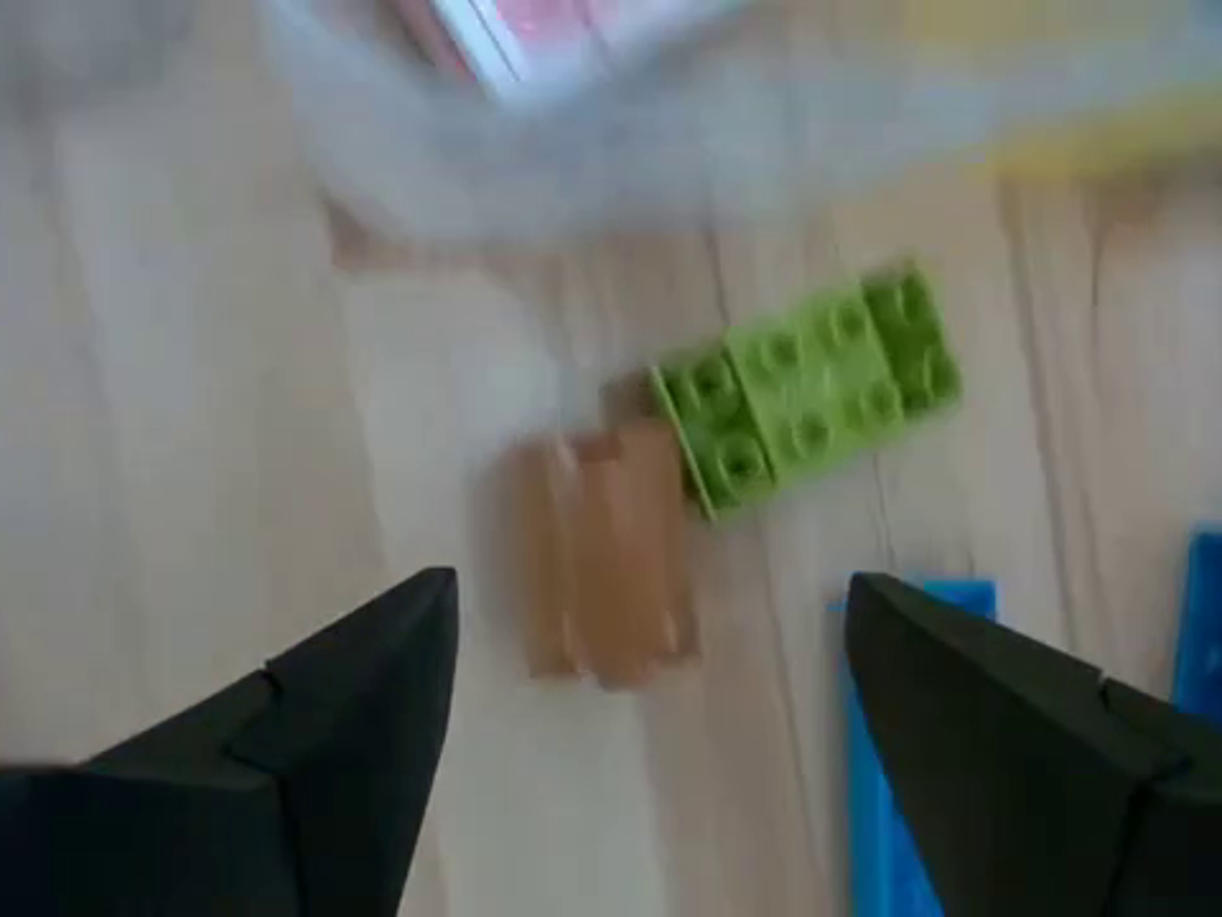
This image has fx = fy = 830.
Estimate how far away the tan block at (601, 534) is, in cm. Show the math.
True span ≈ 4.5 cm
Edge pixels: (593, 432), (614, 686)
Span in the image = √((614 − 593)² + (686 − 432)²) = 255 px
Distance = focal length × true span / span in the image = 830 × 4.5 / 255 = 14.6 cm
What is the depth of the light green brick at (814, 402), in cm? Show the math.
True span ≈ 3.2 cm
Edge pixels: (778, 316), (841, 463)
Span in the image = √((841 − 778)² + (463 − 316)²) = 160 px
Distance = focal length × true span / span in the image = 830 × 3.2 / 160 = 16.6 cm
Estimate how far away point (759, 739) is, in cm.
17.8
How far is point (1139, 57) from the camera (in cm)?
21.2
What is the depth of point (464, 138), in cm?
16.3
